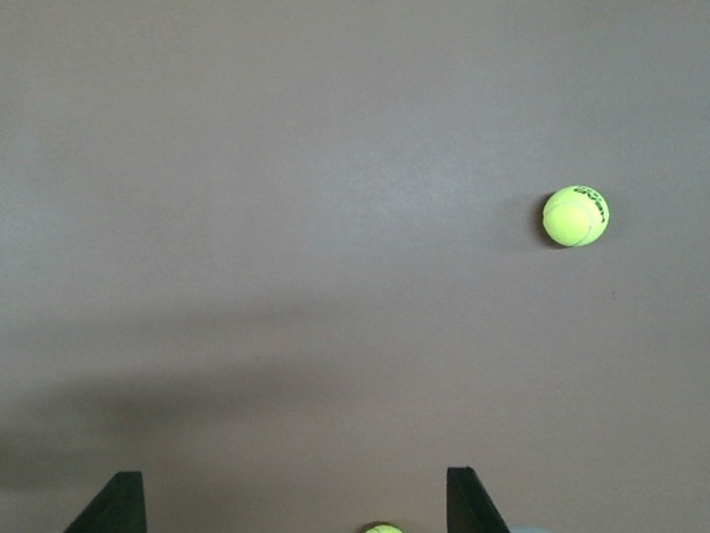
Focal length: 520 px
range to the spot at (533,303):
62.5 cm.
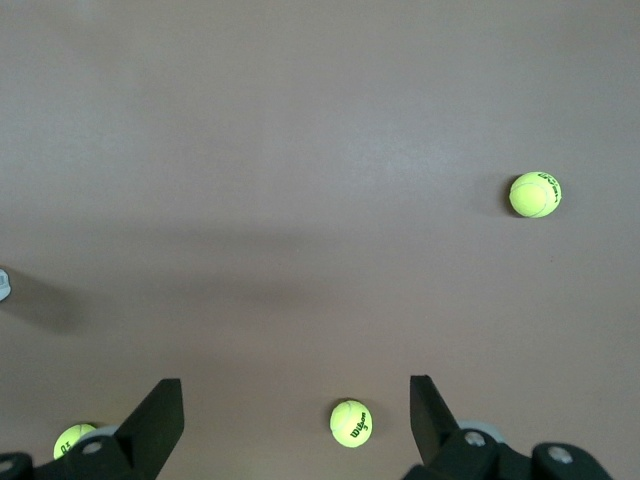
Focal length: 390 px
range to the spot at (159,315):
64.4 cm.
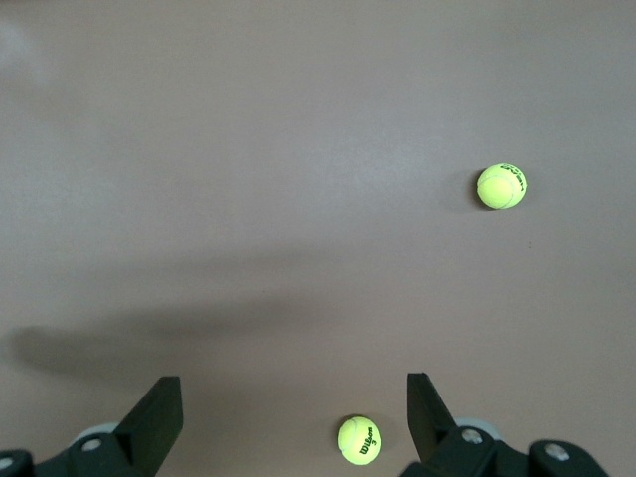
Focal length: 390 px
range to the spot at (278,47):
58.0 cm.
